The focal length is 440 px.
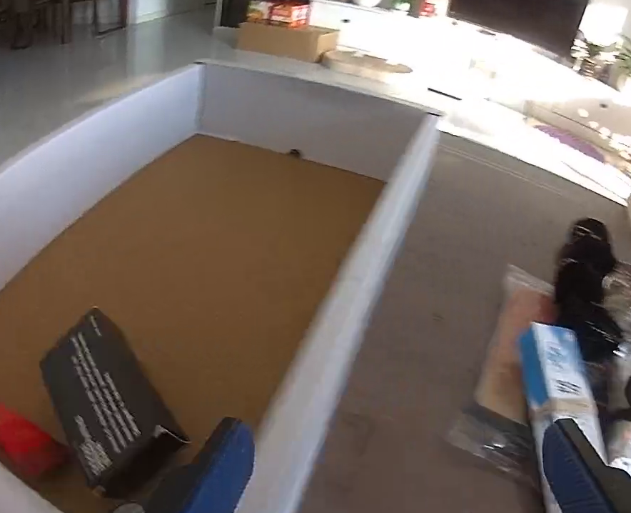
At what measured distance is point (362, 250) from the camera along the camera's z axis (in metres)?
0.255

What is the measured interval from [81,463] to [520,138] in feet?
8.419

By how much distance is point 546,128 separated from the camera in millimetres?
2507

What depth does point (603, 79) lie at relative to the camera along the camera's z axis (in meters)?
2.380

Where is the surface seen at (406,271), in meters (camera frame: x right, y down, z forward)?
(0.082, 0.013, 0.390)

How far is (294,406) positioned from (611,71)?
3229 mm

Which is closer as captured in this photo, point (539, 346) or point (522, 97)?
point (539, 346)

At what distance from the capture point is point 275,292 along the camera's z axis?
0.350 metres

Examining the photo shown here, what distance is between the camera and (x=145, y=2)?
12.004 ft

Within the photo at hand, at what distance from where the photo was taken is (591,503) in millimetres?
65

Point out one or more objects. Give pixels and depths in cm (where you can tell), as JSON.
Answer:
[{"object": "red packet", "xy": [1, 427]}, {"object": "white tray", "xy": [348, 327]}, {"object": "black box", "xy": [108, 406], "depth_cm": 22.5}]

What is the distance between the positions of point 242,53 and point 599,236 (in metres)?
3.007

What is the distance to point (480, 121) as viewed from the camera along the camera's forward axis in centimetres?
237.3

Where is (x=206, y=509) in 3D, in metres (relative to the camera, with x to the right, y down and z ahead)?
(-0.025, 0.051, 0.079)

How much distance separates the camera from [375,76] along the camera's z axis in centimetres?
267.0

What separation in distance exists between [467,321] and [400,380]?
0.092 meters

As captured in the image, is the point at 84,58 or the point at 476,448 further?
the point at 84,58
